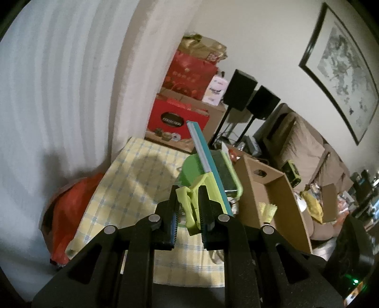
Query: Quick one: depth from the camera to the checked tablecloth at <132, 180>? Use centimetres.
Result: about 35.4 cm
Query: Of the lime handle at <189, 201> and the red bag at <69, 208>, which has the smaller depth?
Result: the lime handle
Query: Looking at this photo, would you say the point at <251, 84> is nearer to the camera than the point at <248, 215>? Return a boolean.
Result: false
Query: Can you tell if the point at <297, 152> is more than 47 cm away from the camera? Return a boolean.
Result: true
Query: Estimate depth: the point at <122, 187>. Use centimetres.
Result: about 32.7 cm
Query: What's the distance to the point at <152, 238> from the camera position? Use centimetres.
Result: about 6.5 cm
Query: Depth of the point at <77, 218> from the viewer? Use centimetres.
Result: about 31.0 cm
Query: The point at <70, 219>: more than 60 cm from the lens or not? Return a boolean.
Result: false
